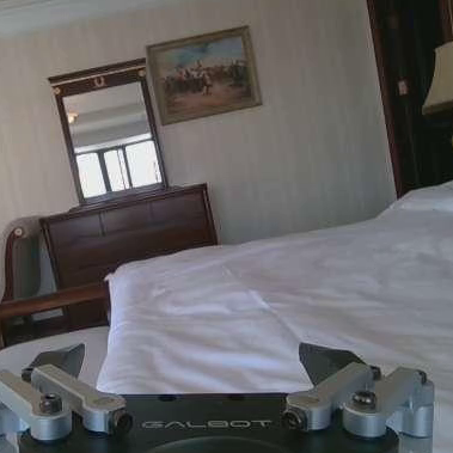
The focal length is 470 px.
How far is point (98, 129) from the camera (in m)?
3.577
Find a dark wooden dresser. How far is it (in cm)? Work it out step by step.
Location: (91, 239)
Endpoints: (49, 253), (211, 217)
Span in pixels = √((211 - 49)² + (253 - 217)²) = 166 px
Actual span ≈ 112.9 cm
Depth = focal length × actual span / span in pixels = 470 × 112.9 / 166 = 319.7 cm
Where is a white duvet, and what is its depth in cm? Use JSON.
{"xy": [434, 286], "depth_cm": 77.6}
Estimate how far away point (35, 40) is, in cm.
353.8
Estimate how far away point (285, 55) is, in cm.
366.2
